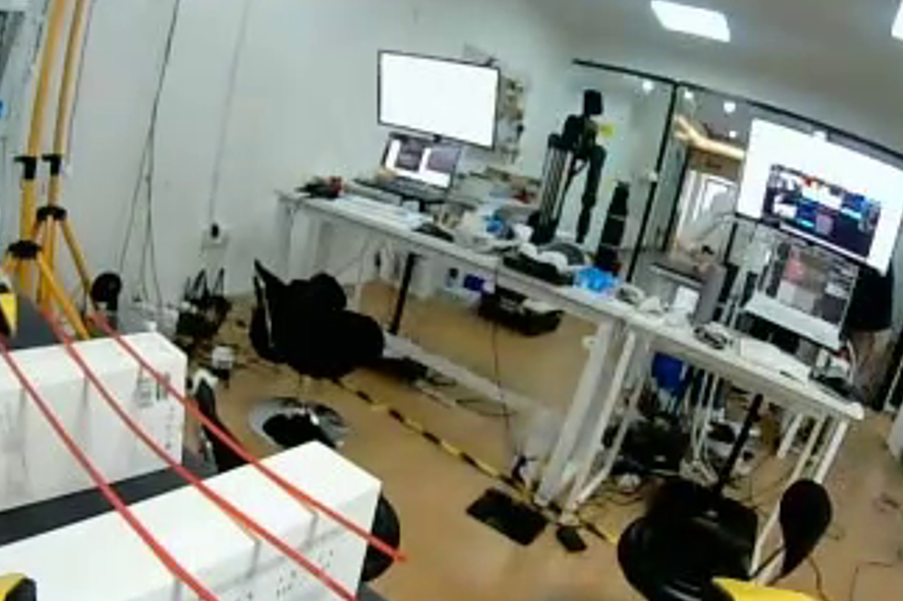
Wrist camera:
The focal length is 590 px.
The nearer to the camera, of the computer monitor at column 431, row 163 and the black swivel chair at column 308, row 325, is the black swivel chair.
